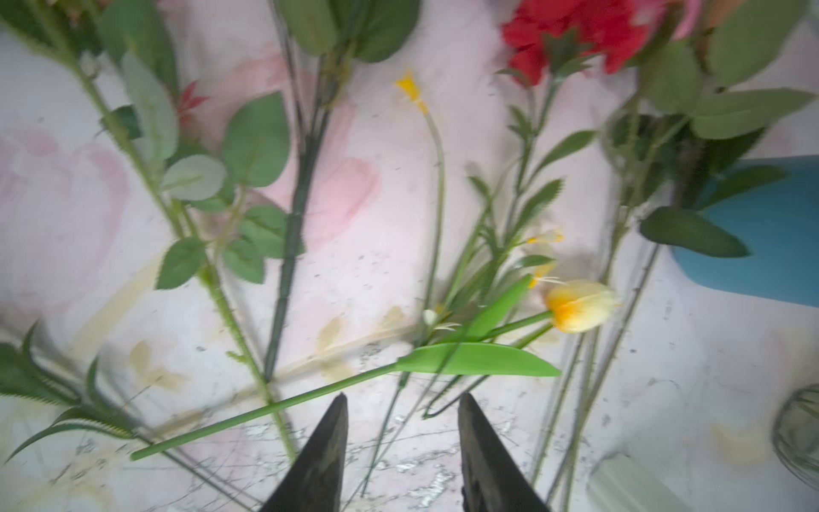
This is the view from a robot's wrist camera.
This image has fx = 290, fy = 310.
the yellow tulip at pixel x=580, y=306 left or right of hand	right
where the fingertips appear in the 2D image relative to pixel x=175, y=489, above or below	above
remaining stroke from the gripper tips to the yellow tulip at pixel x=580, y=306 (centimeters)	10
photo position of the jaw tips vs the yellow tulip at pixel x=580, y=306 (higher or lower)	lower
